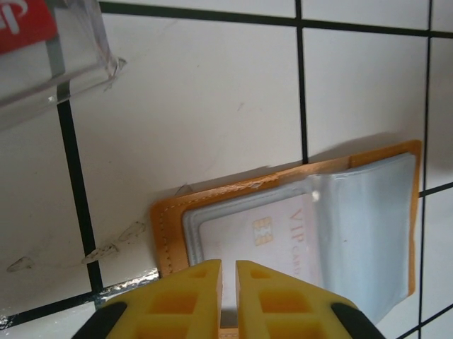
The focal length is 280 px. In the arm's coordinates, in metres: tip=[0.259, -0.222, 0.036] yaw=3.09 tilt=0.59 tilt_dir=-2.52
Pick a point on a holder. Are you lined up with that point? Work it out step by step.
Holder: pixel (170, 244)
Where the gripper would land: (202, 248)
Offset right in the picture ≈ -0.013 m
Offset up in the picture ≈ 0.003 m
Picture right, in the arm's axes = (cos(yaw), sin(yaw)) = (cos(3.09), sin(3.09)) = (-0.999, 0.052)
Picture up, in the arm's axes = (-sin(yaw), cos(yaw)) = (-0.052, -0.999)
Move = offset right × picture right + offset up × picture up = -0.013 × (-0.999, 0.052) + 0.003 × (-0.052, -0.999) = (0.013, -0.004) m
Target = tip + move = (0.259, -0.222) + (0.013, -0.004) = (0.272, -0.226) m
Length of the move = √(0.013² + (-0.004)²) = 0.014 m
Lined up (within 0.02 m)? 0.014 < 0.02, so yes
